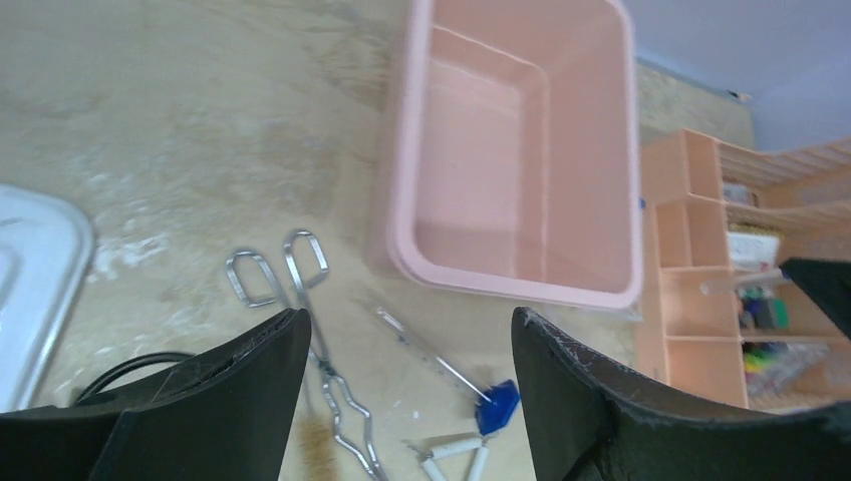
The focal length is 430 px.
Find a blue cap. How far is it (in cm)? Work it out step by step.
Position in the image: (495, 411)
Endpoints: (489, 389), (505, 425)
Apparent span = sqrt((505 - 489)^2 + (425 - 389)^2) = 39 px
True span ≈ 3.5 cm
Depth = focal length * true span / apparent span = 430 * 3.5 / 39 = 38.6 cm
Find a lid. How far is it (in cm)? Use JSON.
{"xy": [45, 229], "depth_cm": 29.2}
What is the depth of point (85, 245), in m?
0.303
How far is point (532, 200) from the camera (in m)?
0.464
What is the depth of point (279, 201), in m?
0.374
